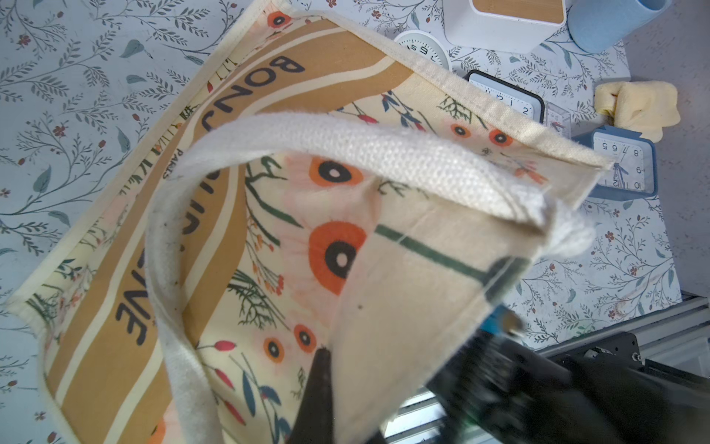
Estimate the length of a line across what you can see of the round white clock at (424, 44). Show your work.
Real size ≈ 7.6 cm
Edges: (402, 32), (449, 57)
Apparent size = √((449 - 402)² + (57 - 32)²) = 53 px
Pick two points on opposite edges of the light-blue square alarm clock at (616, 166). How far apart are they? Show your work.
Real size ≈ 12.2 cm
Edges: (611, 126), (621, 200)
Apparent size = √((621 - 611)² + (200 - 126)²) = 75 px
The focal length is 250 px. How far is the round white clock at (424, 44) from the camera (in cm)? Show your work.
Depth = focal length · real size / apparent size = 250 · 7.6 / 53 = 35.8 cm
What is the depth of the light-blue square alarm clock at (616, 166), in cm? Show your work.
Depth = focal length · real size / apparent size = 250 · 12.2 / 75 = 40.7 cm
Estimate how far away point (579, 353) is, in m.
0.396
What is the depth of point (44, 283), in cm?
24.7
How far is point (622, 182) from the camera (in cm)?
42.2
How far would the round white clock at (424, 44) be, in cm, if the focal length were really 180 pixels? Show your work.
Depth = focal length · real size / apparent size = 180 · 7.6 / 53 = 25.8 cm
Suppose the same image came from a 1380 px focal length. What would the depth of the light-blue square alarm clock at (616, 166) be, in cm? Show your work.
Depth = focal length · real size / apparent size = 1380 · 12.2 / 75 = 224.5 cm
